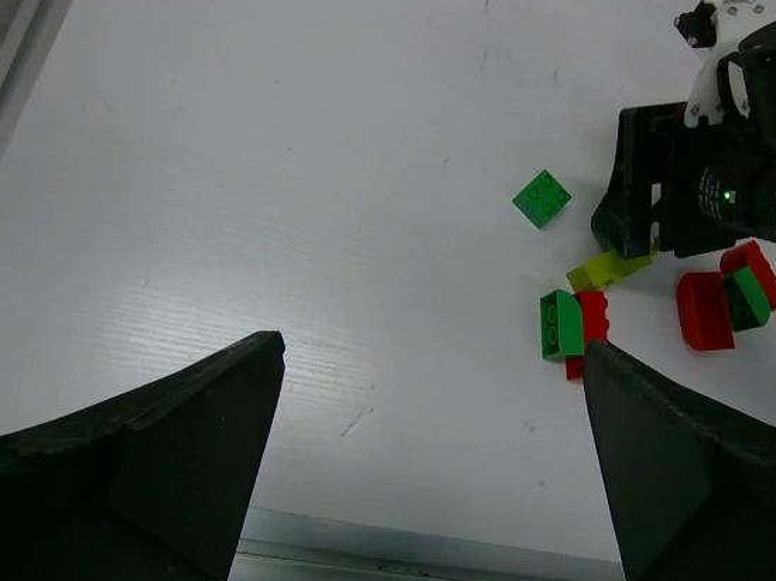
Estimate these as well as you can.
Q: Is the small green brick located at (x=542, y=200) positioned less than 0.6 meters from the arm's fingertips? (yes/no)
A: Yes.
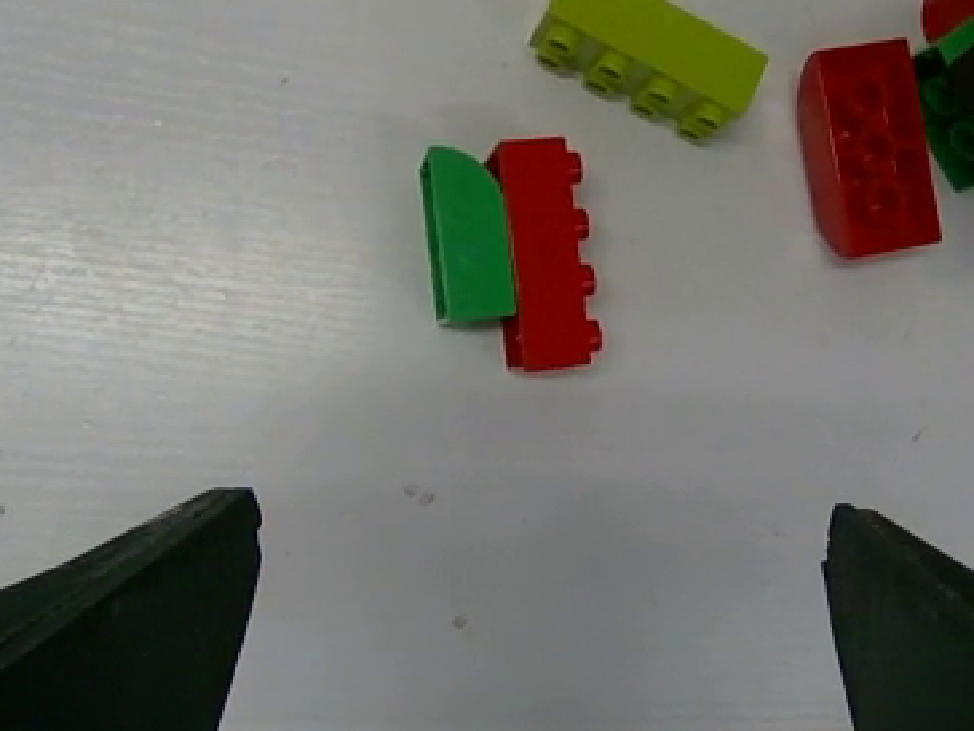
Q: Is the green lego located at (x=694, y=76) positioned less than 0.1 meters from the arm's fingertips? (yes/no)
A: No.
